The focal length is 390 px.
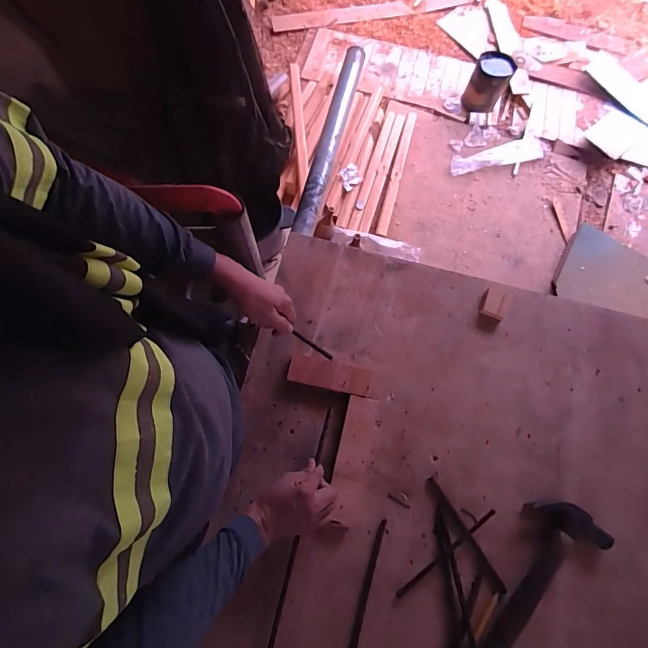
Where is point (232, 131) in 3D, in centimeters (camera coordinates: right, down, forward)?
(-19.0, -39.8, 80.4)

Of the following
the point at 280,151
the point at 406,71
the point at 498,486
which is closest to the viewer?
the point at 498,486

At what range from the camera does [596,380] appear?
0.708m

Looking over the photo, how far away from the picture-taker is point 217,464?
0.360m

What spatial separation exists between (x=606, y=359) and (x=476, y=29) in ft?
6.735

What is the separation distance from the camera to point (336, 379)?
67.7cm

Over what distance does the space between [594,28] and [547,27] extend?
25.1cm

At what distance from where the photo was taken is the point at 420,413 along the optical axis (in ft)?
2.241

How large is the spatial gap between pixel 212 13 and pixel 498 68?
5.093ft

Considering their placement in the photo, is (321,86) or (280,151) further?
(321,86)

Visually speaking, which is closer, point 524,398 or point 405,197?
point 524,398

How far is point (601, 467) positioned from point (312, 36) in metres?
2.205

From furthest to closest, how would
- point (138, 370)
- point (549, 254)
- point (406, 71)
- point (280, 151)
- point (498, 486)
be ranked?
point (406, 71), point (549, 254), point (280, 151), point (498, 486), point (138, 370)

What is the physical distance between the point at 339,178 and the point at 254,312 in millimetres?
1246

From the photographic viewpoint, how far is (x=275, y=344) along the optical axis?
27.71 inches

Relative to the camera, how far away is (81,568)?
22.2 cm

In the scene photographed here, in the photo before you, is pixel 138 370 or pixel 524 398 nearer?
pixel 138 370

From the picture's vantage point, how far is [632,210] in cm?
174.7

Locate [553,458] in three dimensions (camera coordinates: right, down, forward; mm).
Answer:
(386, 227, 655)

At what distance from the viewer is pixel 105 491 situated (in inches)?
9.67

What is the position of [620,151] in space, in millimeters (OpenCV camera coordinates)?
(1384, -805, 1811)

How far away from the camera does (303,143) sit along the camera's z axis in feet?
5.366

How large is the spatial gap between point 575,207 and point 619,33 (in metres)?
1.112
